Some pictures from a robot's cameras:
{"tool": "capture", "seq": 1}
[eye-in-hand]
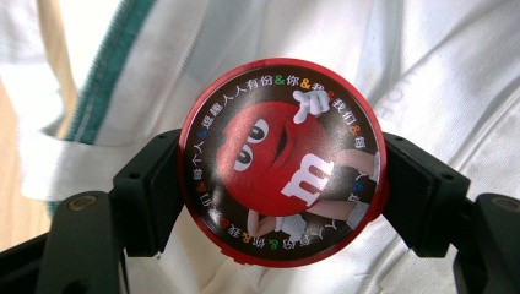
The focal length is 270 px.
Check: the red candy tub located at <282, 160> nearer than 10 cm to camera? yes
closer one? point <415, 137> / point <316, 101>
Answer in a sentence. Of the two, point <415, 137> and point <316, 101>, the one nearest the camera is point <316, 101>.
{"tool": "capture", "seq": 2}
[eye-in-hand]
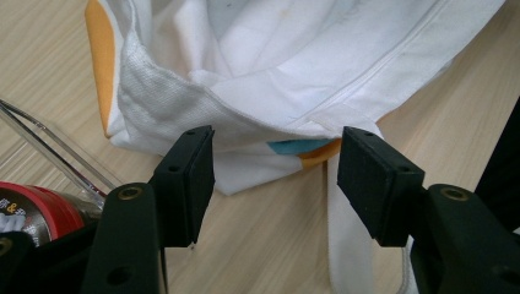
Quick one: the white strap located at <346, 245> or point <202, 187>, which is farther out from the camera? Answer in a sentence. Of the two, point <202, 187> and the white strap located at <346, 245>, the farther is the white strap located at <346, 245>.
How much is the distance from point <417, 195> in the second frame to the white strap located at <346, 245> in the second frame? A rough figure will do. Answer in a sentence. The distance of point <417, 195> in the second frame from the white strap located at <346, 245> in the second frame is about 9 cm.
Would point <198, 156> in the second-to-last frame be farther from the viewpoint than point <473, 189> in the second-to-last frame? no
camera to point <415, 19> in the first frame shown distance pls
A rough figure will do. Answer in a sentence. Point <415, 19> in the first frame shown has a depth from the camera of 15 cm.
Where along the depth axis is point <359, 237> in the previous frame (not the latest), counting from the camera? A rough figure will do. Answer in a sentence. The z-distance from the camera to point <359, 237> in the previous frame (not the latest) is 16 cm.
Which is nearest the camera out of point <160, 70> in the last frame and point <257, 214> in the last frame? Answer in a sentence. Between point <160, 70> in the last frame and point <257, 214> in the last frame, the lens is nearest to point <160, 70> in the last frame.
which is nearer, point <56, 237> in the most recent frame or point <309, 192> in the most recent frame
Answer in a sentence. Out of point <56, 237> in the most recent frame and point <309, 192> in the most recent frame, closest to the camera is point <56, 237> in the most recent frame.
